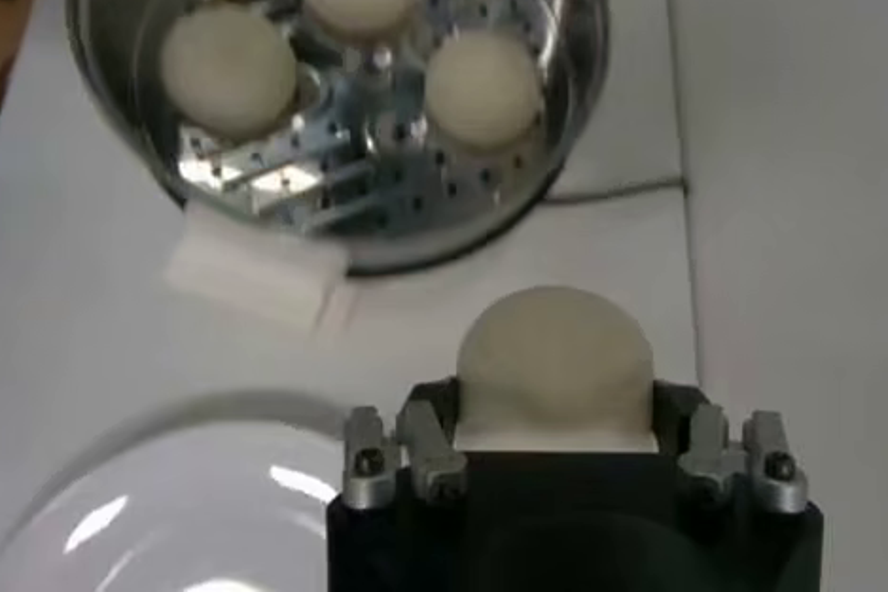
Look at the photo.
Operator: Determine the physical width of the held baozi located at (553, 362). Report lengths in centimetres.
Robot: 7.0 centimetres
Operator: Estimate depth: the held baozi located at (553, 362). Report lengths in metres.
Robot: 0.222 metres
